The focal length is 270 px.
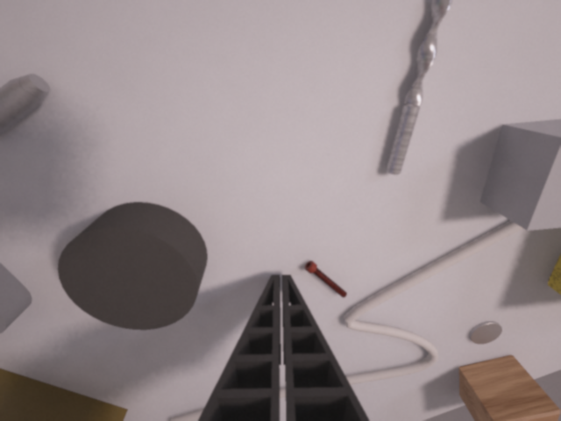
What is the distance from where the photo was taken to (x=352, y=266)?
0.146m

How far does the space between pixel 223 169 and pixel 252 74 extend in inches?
1.58

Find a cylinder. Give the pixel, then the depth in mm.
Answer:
(135, 267), 112 mm

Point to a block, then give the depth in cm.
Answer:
[527,174], 10.6 cm

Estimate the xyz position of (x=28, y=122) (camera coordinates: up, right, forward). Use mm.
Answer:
(35, -99, 106)

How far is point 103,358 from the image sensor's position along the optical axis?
0.560ft

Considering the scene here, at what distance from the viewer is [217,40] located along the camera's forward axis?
0.318ft

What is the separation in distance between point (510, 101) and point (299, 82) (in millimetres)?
87

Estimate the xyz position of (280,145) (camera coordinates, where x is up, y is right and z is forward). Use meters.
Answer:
(0.028, 0.000, 0.115)

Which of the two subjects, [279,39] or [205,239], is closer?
[279,39]

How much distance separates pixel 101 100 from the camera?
10.4 centimetres

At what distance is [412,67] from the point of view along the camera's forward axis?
0.104 m

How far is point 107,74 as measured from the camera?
0.100 meters

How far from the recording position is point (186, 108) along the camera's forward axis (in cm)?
10.6

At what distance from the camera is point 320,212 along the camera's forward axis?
130mm

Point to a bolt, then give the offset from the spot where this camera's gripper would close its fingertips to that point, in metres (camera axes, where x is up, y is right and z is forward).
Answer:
[323, 277], offset (0.003, 0.023, 0.000)

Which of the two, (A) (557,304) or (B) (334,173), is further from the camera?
(A) (557,304)

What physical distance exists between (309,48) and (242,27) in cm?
2.5

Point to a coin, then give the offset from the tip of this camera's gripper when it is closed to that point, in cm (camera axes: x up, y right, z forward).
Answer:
[486, 332], offset (-3.9, 13.1, 3.1)

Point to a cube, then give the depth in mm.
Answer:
(504, 392), 171 mm

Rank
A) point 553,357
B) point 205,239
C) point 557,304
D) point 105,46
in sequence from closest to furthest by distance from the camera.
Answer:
point 105,46
point 205,239
point 557,304
point 553,357

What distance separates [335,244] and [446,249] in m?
0.061
